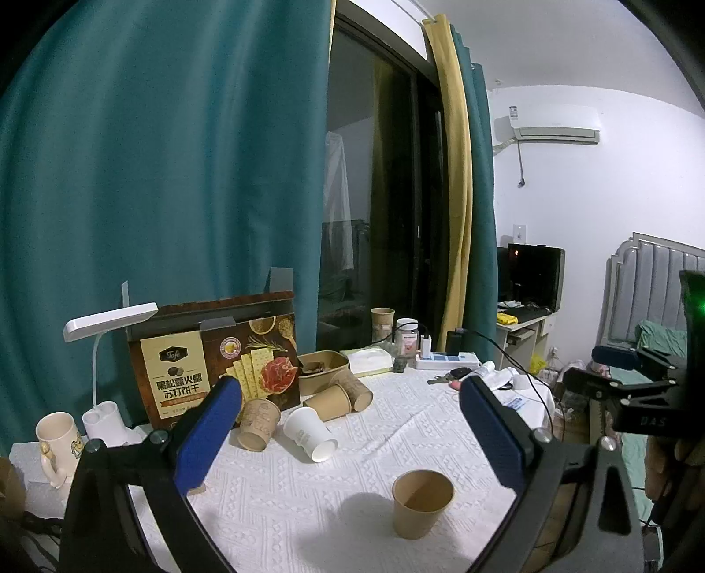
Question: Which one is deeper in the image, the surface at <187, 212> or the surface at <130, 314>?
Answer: The surface at <187, 212>.

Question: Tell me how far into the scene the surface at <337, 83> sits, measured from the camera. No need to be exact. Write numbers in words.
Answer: One thousand nineteen millimetres.

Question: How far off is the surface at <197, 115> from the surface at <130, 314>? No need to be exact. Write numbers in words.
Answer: Four hundred eighteen millimetres.

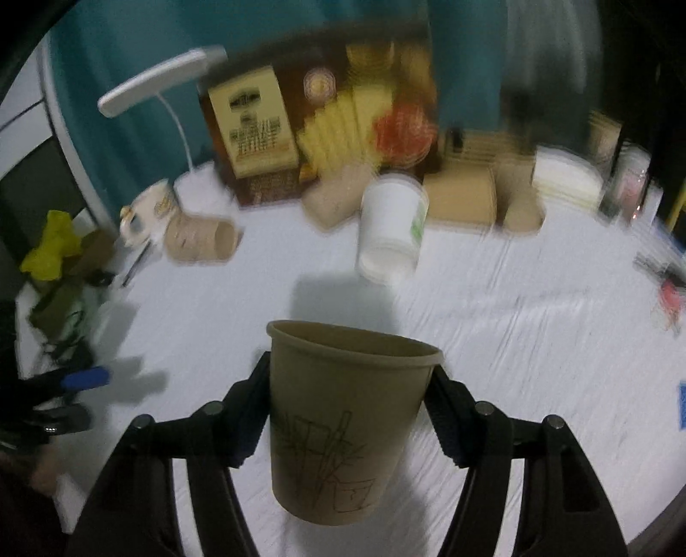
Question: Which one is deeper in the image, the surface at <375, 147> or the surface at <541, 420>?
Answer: The surface at <375, 147>.

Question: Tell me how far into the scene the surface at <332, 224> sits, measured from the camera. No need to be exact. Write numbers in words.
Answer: Three hundred twenty millimetres.

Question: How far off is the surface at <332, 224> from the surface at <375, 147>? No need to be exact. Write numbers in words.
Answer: One hundred twenty-five millimetres.

